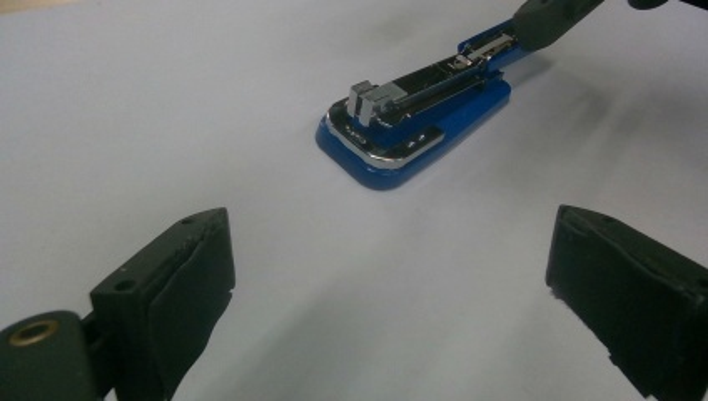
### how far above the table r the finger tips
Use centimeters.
5cm.

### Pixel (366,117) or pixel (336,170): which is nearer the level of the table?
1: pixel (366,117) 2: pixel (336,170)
2

